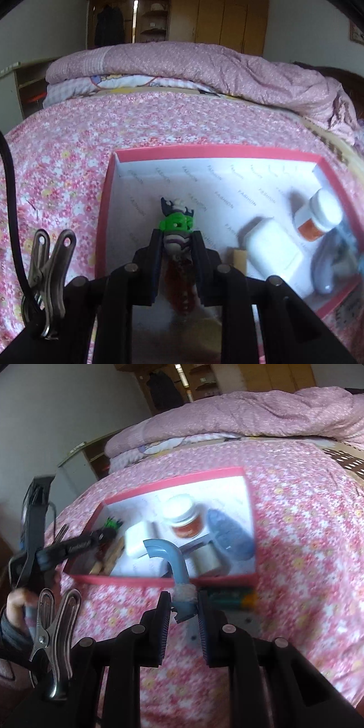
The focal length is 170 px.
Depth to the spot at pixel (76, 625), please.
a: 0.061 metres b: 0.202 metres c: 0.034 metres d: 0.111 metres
b
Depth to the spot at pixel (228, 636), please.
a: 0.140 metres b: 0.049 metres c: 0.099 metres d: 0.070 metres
d
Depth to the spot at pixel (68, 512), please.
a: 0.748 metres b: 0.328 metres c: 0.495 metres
c
